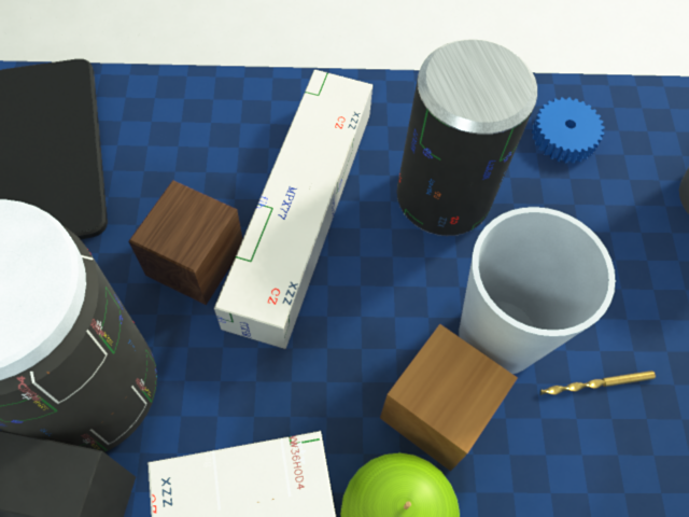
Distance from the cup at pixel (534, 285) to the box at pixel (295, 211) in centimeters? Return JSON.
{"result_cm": 15.4}
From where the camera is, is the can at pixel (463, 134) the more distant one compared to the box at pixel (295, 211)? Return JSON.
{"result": false}
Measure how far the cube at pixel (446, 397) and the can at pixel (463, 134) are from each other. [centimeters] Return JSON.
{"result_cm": 14.1}
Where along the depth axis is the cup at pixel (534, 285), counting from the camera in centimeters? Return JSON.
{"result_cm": 42.9}
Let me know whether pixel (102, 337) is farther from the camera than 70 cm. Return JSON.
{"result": false}
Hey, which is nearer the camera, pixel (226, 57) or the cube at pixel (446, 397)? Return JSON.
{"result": "cube at pixel (446, 397)"}
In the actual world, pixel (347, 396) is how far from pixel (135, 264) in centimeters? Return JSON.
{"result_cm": 16.4}
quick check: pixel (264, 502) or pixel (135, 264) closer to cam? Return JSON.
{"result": "pixel (264, 502)"}
